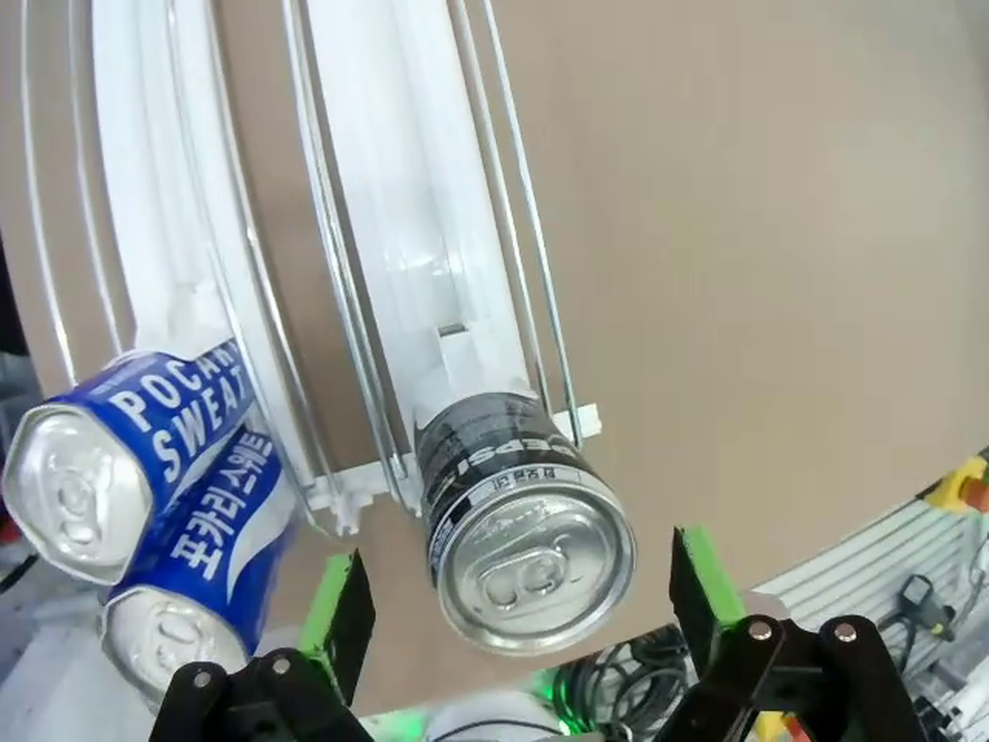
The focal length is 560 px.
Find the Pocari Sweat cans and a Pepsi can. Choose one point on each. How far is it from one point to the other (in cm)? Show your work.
Pocari Sweat cans: at (147, 449), depth ≈ 12.6 cm
Pepsi can: at (518, 518), depth ≈ 13.6 cm
Gap across the image ≈ 9.9 cm
Depth gap = 13.6 - 12.6 = 1.0 cm
Straight-line distance = √(gap across the image² + depth gap²) = √(9.9² + 1.0²) = 10.0 cm
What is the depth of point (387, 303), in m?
0.251
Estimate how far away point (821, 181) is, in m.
0.284
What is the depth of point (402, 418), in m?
0.268
